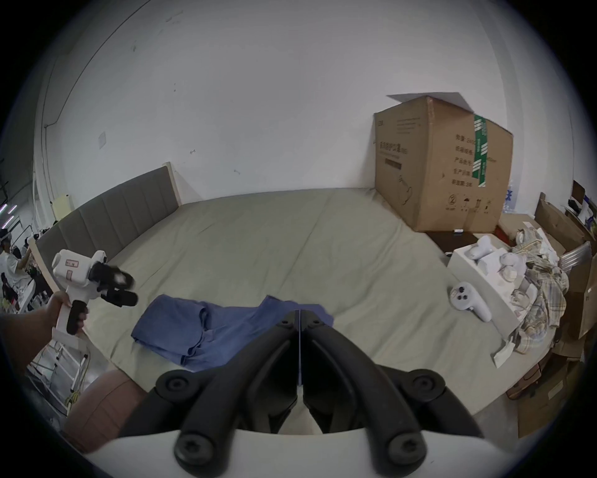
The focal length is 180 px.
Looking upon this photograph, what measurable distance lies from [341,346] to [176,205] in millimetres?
1551

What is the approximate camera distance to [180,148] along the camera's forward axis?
1.03 meters

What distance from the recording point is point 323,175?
1096 mm

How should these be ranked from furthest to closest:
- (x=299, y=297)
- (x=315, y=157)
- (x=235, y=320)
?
(x=315, y=157) > (x=299, y=297) > (x=235, y=320)

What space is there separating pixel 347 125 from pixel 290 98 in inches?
15.20

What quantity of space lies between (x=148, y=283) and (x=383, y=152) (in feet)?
4.05

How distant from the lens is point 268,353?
6.5 cm

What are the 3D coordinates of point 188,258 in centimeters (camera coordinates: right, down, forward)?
(-38.9, 6.8, 54.7)

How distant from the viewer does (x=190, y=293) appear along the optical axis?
406 mm

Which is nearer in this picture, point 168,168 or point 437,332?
point 437,332

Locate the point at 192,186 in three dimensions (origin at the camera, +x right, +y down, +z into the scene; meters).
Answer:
(-0.834, -0.415, 1.198)

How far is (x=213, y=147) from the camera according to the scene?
1.04 m

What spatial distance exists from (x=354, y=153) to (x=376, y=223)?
593mm

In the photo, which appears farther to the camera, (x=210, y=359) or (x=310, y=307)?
(x=310, y=307)

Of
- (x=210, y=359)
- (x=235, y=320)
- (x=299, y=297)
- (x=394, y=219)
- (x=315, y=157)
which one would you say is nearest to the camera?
(x=210, y=359)

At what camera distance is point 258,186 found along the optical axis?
1.17 metres

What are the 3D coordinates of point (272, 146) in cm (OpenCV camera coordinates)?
(-16.8, -59.5, 102.1)

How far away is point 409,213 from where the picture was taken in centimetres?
61.7

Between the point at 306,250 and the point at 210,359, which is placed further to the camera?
the point at 306,250

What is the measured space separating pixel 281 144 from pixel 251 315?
1.01m

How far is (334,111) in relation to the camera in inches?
34.29

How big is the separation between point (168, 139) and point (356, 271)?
1.55 metres

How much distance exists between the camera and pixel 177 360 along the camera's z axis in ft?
0.76
